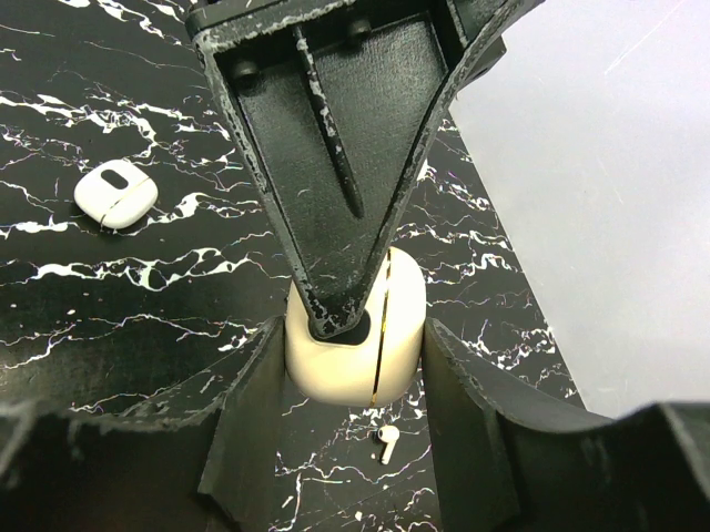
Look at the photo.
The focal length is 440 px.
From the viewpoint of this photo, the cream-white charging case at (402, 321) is 13.4 centimetres away.
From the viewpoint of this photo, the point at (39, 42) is 35.0 centimetres away.
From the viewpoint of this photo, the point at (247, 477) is 8.9 centimetres away.
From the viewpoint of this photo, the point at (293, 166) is 11.6 centimetres away.
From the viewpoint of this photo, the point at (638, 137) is 57.5 centimetres away.
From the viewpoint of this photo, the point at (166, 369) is 30.2 centimetres away.
